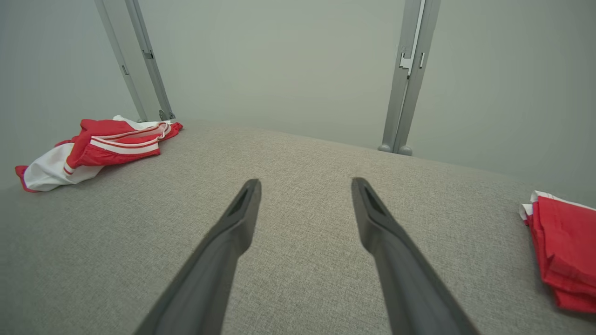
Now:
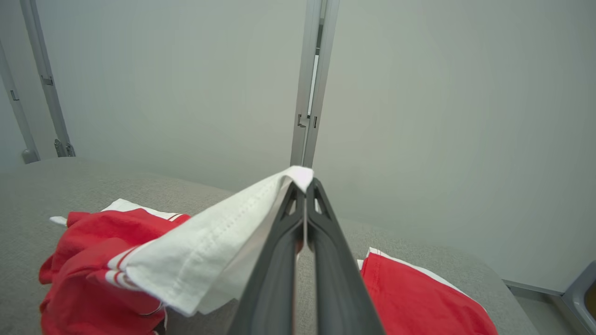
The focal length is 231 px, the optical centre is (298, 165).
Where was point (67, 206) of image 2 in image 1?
[197, 152]
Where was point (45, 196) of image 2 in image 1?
[176, 146]
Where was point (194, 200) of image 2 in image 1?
[305, 146]
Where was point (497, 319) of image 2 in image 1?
out of view
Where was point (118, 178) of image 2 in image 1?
[230, 130]
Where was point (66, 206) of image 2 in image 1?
[196, 153]
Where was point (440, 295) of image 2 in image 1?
out of view
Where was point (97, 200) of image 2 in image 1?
[219, 147]
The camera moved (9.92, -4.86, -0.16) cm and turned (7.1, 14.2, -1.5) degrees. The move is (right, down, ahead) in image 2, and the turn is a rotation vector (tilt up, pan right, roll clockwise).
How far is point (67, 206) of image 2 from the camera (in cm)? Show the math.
Match in image 1: (197, 152)
Lens distortion: too large to triangulate
Estimated depth: about 36.6 cm
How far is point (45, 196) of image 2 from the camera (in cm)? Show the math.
Match in image 1: (176, 146)
Lens distortion: too large to triangulate
Estimated depth: about 38.0 cm
